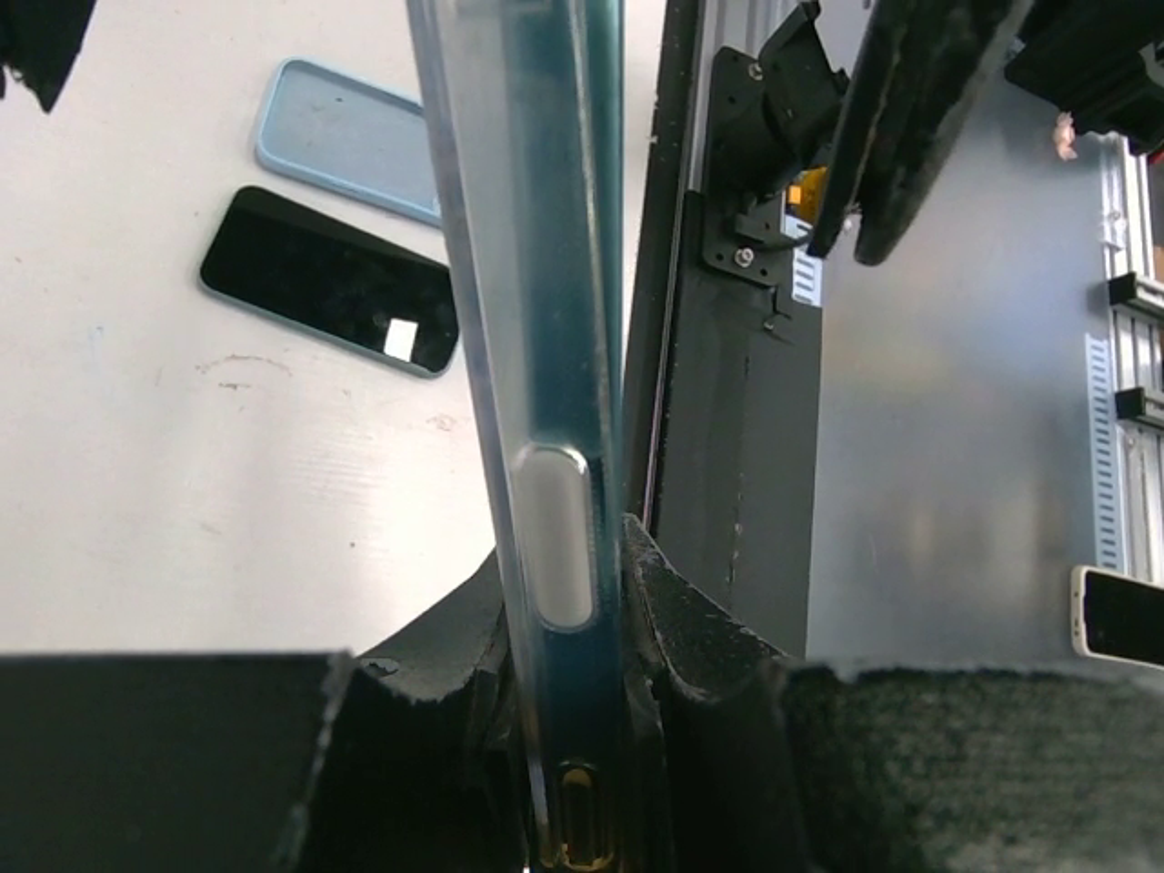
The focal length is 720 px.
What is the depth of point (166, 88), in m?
0.40
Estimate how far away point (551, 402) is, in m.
0.07
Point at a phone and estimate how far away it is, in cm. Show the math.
Pixel: (288, 262)
Edge pixels: (317, 333), (360, 231)
Span in the image = sqrt((360 - 317)^2 + (333 - 231)^2) = 111 px
Physical span: about 6.8 cm
Distance = focal length * physical span / span in the image = 720 * 6.8 / 111 = 44.1 cm
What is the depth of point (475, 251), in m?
0.06
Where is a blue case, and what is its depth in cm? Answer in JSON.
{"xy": [341, 135], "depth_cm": 43.0}
